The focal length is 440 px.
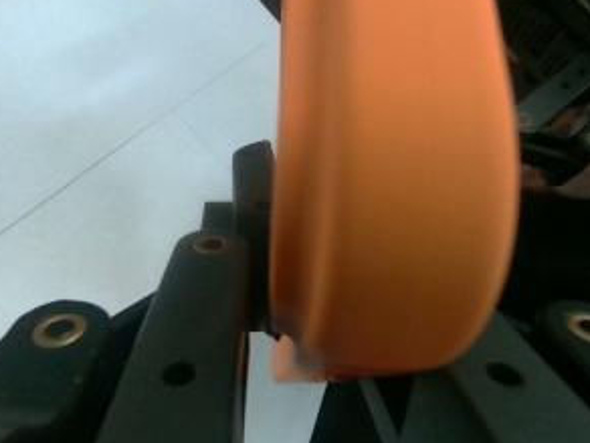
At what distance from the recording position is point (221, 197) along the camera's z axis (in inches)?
11.89

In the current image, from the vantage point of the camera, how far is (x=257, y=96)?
0.392 metres

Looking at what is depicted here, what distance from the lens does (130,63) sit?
295mm

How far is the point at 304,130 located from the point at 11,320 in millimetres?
179

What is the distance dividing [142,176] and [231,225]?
18.1 centimetres

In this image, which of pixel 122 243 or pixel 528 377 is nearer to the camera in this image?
pixel 528 377

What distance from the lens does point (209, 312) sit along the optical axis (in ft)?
0.209

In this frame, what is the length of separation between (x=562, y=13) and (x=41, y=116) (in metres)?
0.245

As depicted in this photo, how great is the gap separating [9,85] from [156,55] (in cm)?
12.1

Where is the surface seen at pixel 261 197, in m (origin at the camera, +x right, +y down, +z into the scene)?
(-0.007, -0.005, 0.095)

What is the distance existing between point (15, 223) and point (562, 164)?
22.3cm

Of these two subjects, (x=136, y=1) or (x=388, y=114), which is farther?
(x=136, y=1)

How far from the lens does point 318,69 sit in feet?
0.173

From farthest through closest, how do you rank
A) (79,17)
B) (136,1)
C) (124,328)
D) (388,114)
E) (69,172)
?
(136,1) → (79,17) → (69,172) → (124,328) → (388,114)

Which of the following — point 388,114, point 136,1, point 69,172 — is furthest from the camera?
point 136,1

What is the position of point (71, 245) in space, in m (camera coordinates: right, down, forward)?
(-0.111, 0.012, 0.208)

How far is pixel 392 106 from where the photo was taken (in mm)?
49

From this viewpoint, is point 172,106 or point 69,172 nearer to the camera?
point 69,172

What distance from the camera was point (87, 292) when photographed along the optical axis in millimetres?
204

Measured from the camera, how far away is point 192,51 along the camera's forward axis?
35.1 centimetres

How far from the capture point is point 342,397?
30.3 centimetres

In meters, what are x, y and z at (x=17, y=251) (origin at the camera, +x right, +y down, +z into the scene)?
(-0.127, 0.014, 0.188)
